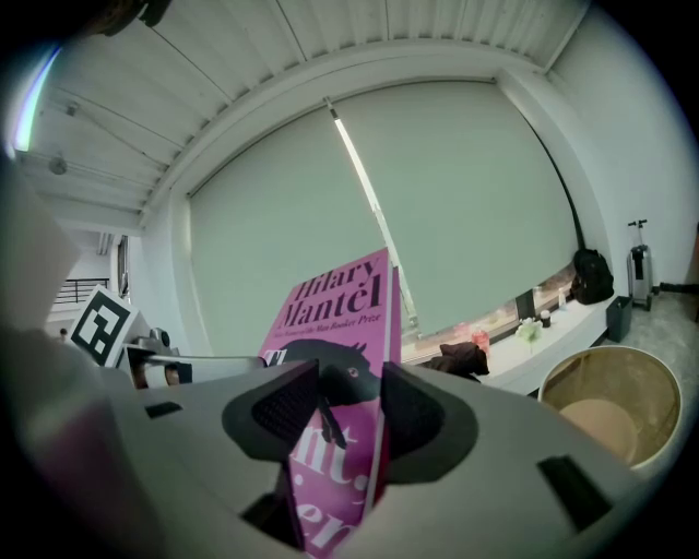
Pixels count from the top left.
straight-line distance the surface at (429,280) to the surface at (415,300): 13.7 cm
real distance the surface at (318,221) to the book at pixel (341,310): 95.4 cm
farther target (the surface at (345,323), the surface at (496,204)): The surface at (496,204)
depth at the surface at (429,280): 85.0 cm
